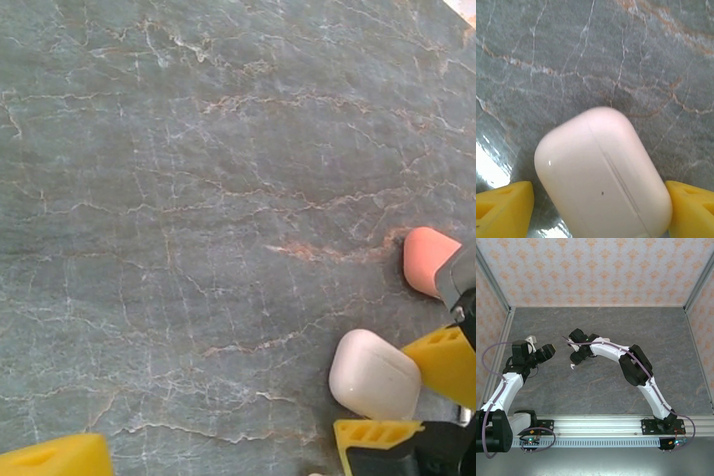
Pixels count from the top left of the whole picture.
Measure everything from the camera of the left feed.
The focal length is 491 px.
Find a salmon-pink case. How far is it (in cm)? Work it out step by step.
Position in the image: (429, 256)
Edges: (413, 287), (437, 231)
Apparent size = √((437 − 413)² + (287 − 231)²) = 61 px
True size ≈ 4.3 cm
Depth = focal length × true size / apparent size = 491 × 4.3 / 61 = 34.6 cm
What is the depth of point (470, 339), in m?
0.193
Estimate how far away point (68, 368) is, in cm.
19.6
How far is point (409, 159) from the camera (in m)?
0.367
